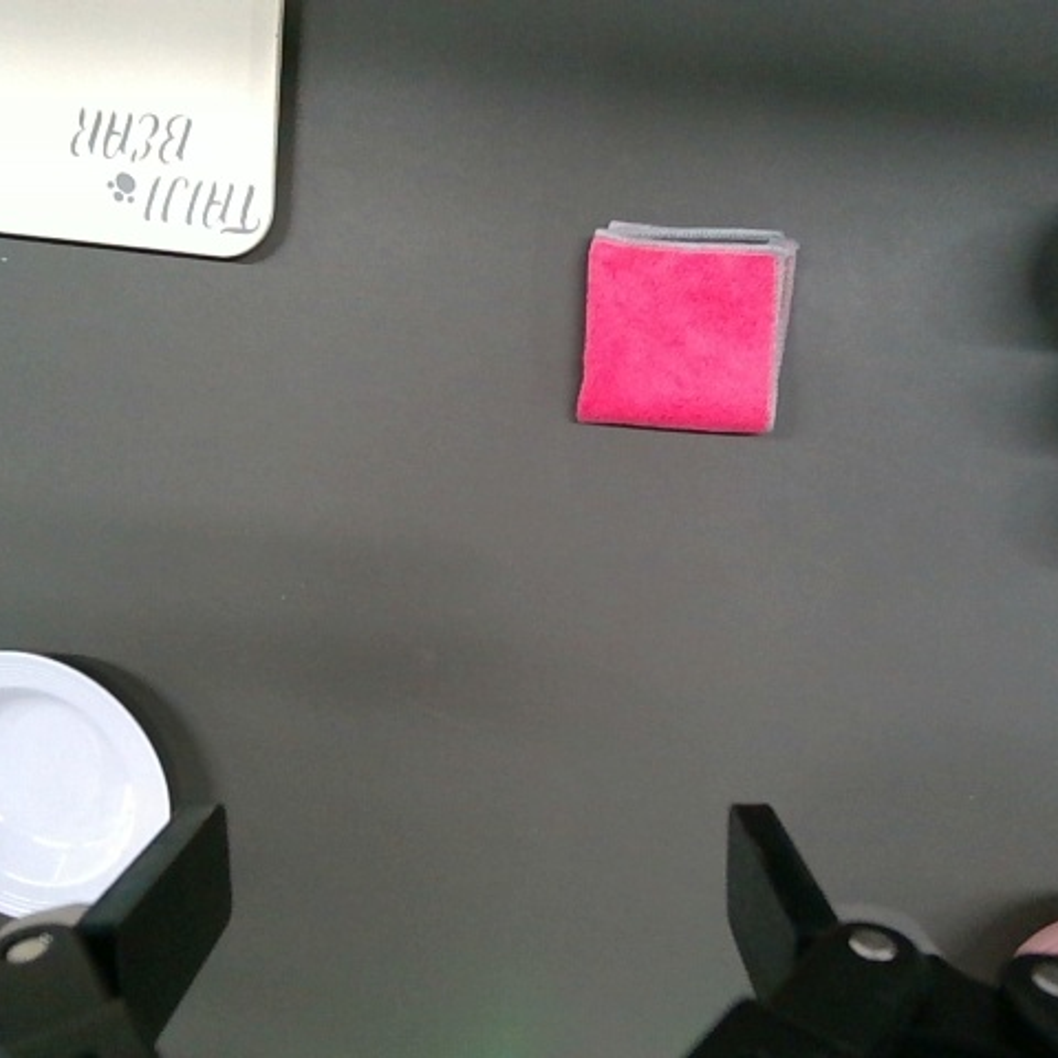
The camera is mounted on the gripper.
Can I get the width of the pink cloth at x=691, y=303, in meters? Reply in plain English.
To grasp the pink cloth at x=691, y=303, the gripper must open about 0.118 meters.

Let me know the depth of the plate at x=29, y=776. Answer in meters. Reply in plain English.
The range from the camera to the plate at x=29, y=776 is 0.658 meters.

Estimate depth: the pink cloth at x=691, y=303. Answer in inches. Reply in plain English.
In camera coordinates, the pink cloth at x=691, y=303 has a depth of 20.3 inches.

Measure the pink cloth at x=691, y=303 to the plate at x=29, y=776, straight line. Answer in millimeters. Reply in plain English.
Taking depth into account, the pink cloth at x=691, y=303 and the plate at x=29, y=776 are 602 millimeters apart.

